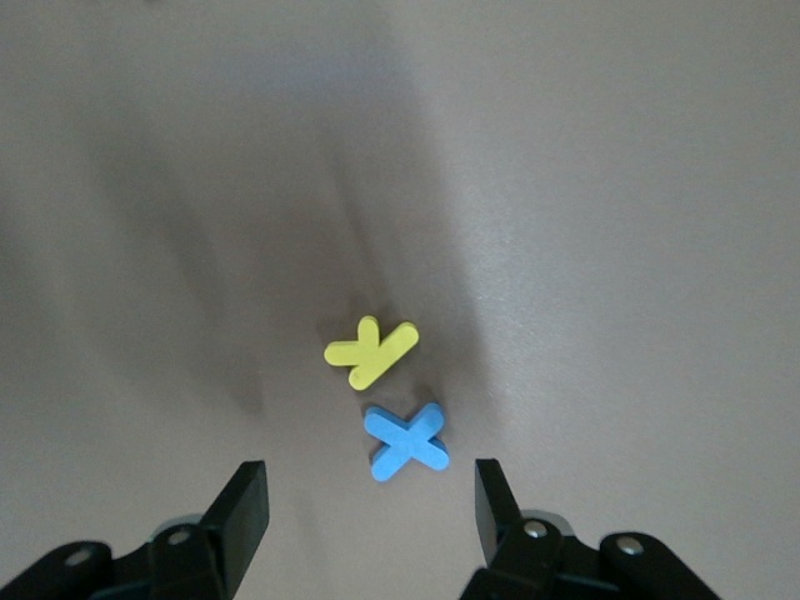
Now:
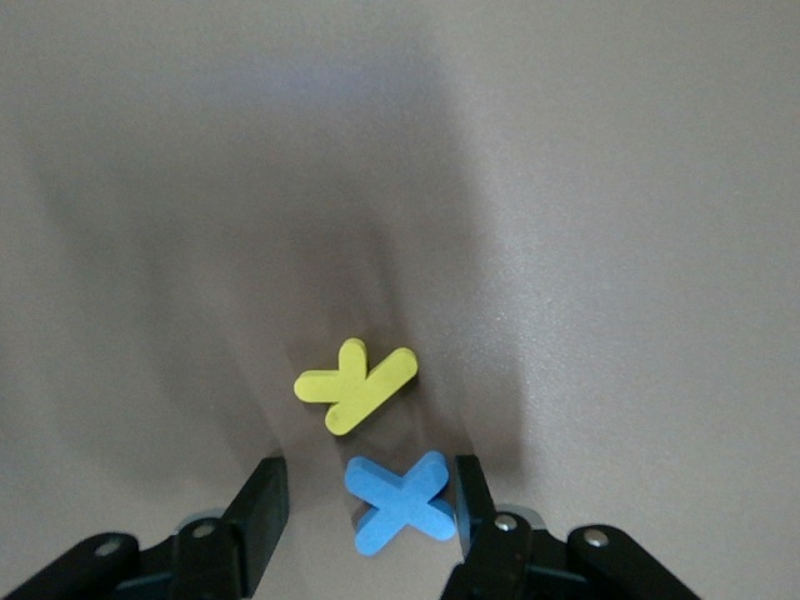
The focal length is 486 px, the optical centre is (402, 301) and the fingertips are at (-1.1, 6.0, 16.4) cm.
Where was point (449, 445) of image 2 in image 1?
[444, 397]
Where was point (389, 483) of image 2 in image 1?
[398, 426]
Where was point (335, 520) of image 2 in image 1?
[355, 454]
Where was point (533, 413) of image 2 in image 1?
[509, 370]
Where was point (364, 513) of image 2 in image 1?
[378, 449]
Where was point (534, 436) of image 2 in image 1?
[511, 388]
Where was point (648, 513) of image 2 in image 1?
[601, 446]
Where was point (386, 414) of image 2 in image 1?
[395, 373]
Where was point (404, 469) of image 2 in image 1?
[409, 416]
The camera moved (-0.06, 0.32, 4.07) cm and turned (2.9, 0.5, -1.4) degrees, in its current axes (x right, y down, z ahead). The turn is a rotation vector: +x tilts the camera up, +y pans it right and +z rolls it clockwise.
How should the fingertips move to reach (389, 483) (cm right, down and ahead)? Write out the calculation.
In image 1: (398, 426)
Lens distortion: small
Without the rotation = (398, 426) rotated by (-2.9, -0.5, 1.4) degrees = (390, 452)
Disparity in y = 452 - 483 = -31 px
Pixels from centre = 452 - 301 = 151 px
Depth = (focal length * move down - pixels from centre * move ahead) / disparity = (486 * 0.32 - 151 * 4.07) / (-31) = (155.52 - 614.57) / (-31) = -459.05 / (-31) = 14.8 cm
Right of the camera = (x - centre x) * depth / focal length = (389 - 402) * 14.8 / 486 = -0.4 cm
Down from the camera = (y - centre y) * depth / focal length = (483 - 301) * 14.8 / 486 = 5.5 cm
From the fingertips = (right, down, depth) - fingertips = (-0.4, 5.5, 14.8) - (-1.1, 6.0, 16.4) = (0.7, -0.5, -1.6) cm
Is that point where the fingertips would close? yes
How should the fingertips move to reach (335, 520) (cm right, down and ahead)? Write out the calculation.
In image 1: (355, 454)
Lens distortion: small
Without the rotation = (355, 454) rotated by (-2.9, -0.5, 1.4) degrees = (346, 480)
Disparity in y = 480 - 520 = -40 px
Pixels from centre = 480 - 301 = 179 px
Depth = (focal length * move down - pixels from centre * move ahead) / disparity = (486 * 0.32 - 179 * 4.07) / (-40) = (155.52 - 728.53) / (-40) = -573.01 / (-40) = 14.3 cm
Right of the camera = (x - centre x) * depth / focal length = (335 - 402) * 14.3 / 486 = -2.0 cm
Down from the camera = (y - centre y) * depth / focal length = (520 - 301) * 14.3 / 486 = 6.4 cm
From the fingertips = (right, down, depth) - fingertips = (-2.0, 6.4, 14.3) - (-1.1, 6.0, 16.4) = (-0.9, 0.4, -2.1) cm
Is that point where the fingertips would close? yes
